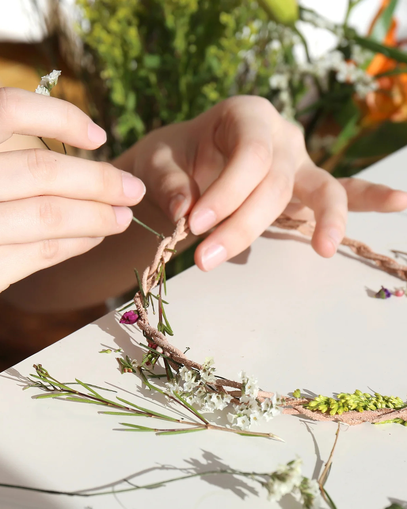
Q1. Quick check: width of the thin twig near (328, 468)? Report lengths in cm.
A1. 0.2

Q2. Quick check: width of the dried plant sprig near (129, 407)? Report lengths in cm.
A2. 2.5

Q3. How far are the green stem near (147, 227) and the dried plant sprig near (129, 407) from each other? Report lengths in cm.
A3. 8.5

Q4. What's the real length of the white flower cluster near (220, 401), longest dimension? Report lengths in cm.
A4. 4.3

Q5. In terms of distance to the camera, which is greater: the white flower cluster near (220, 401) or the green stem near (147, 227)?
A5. green stem

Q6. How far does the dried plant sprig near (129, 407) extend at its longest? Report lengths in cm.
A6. 10.2

